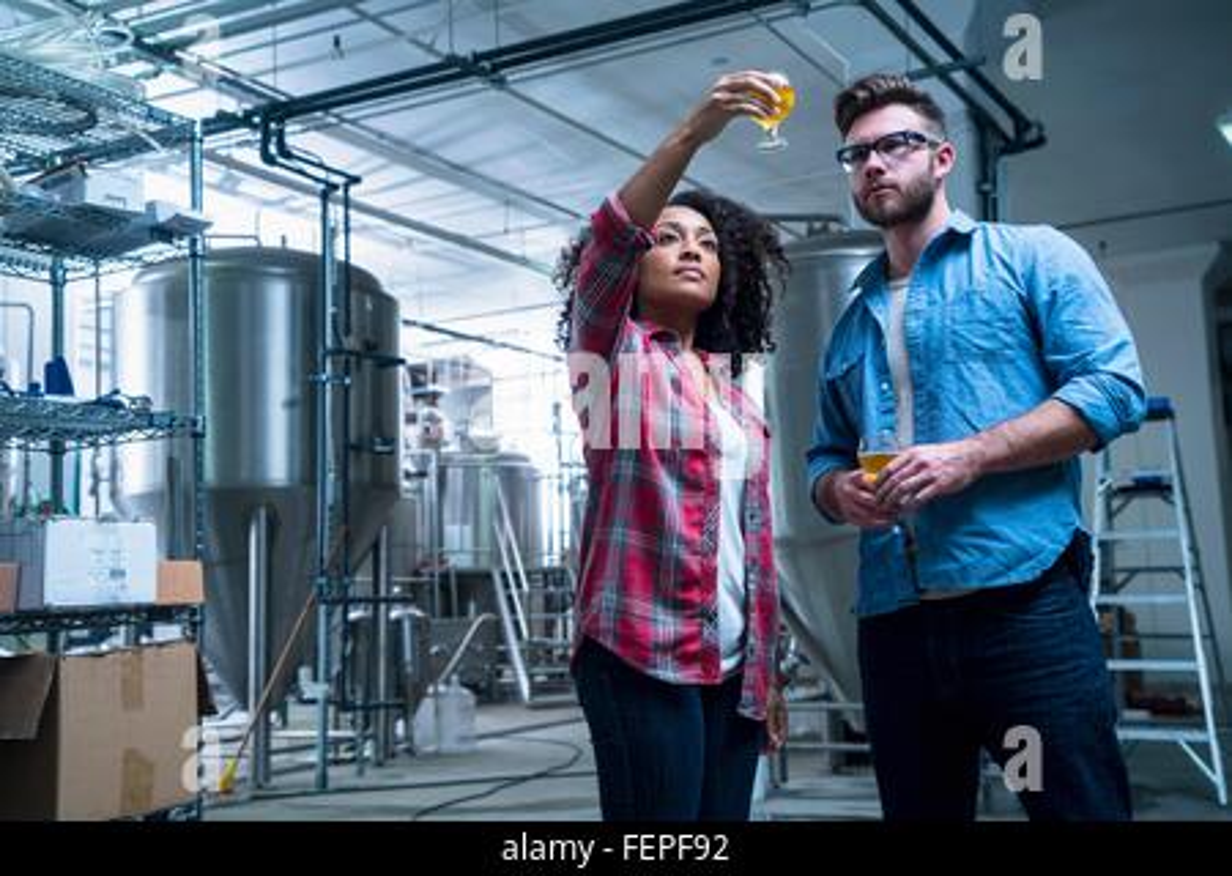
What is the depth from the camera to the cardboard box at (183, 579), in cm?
286.5
